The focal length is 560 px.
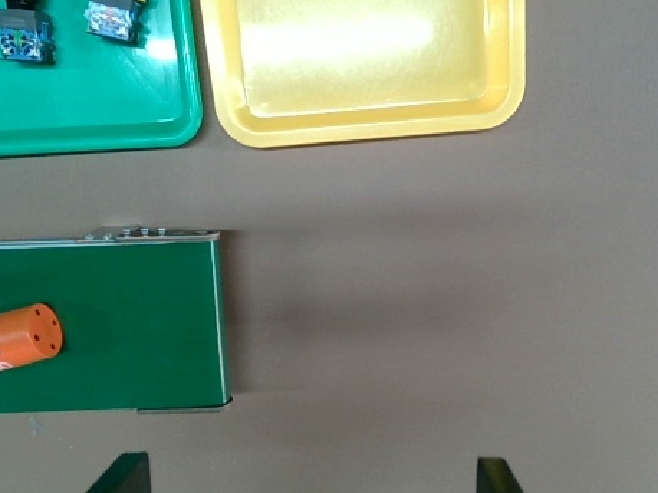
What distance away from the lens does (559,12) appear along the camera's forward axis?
18.97 inches

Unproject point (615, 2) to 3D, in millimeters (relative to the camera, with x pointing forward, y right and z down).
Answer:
(480, 251, -214)

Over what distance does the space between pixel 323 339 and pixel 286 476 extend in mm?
163

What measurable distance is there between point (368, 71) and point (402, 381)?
0.303m

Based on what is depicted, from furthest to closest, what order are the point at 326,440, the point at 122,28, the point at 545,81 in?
the point at 326,440 > the point at 545,81 > the point at 122,28

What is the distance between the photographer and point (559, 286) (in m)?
0.538

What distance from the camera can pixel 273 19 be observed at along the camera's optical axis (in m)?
0.485

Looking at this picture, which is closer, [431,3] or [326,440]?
[431,3]

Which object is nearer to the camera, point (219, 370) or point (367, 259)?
point (219, 370)

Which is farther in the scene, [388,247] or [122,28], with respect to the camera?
[388,247]

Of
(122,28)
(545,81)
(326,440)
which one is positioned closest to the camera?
(122,28)

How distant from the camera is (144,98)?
0.501 metres

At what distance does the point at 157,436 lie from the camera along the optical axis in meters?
0.577

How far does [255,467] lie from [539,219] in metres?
0.387

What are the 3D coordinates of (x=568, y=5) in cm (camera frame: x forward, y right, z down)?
(48.1, 20.9, -21.1)

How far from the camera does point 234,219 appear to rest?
52.5cm

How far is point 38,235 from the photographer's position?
530mm

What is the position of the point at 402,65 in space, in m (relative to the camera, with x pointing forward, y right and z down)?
(0.493, 0.066, -0.159)

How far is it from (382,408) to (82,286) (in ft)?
1.016

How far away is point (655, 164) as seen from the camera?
1.676 ft

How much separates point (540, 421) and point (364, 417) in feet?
0.618

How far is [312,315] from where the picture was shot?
546 millimetres

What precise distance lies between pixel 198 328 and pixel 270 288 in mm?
86
